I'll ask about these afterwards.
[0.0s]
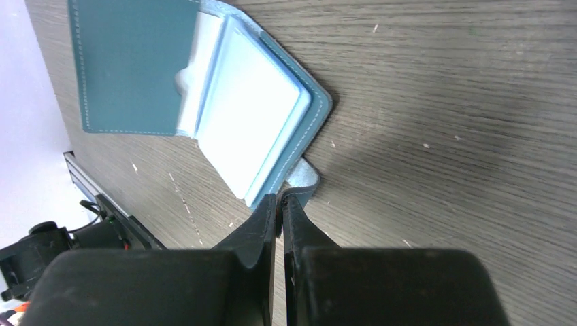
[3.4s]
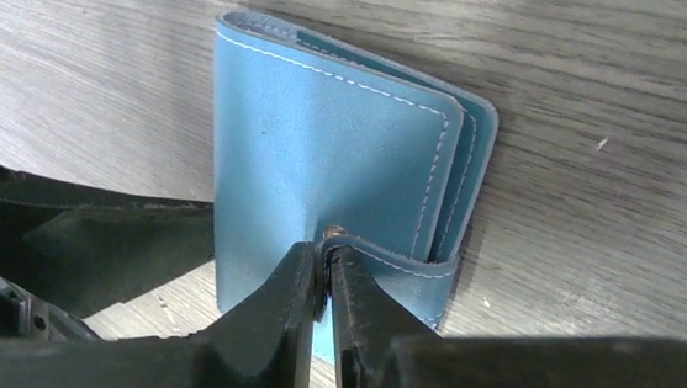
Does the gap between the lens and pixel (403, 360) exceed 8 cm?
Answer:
nope
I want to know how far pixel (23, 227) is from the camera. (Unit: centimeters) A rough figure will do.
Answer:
~16 cm
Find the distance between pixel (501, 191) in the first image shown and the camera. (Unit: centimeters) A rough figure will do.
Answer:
~11 cm
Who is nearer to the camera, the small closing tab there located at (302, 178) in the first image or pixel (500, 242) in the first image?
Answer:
pixel (500, 242) in the first image
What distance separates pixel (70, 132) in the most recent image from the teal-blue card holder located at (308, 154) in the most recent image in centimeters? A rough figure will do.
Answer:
~18 cm
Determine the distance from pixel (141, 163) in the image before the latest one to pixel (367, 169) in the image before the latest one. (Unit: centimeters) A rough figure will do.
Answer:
~29 cm
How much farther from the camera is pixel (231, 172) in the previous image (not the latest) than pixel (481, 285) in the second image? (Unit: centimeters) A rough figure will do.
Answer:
6 cm
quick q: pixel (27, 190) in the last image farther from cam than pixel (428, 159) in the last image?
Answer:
yep
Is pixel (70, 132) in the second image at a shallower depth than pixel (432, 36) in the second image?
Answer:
nope
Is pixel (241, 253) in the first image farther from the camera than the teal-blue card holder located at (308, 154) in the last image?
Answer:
nope
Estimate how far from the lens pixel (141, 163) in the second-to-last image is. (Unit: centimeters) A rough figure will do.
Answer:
~35 cm
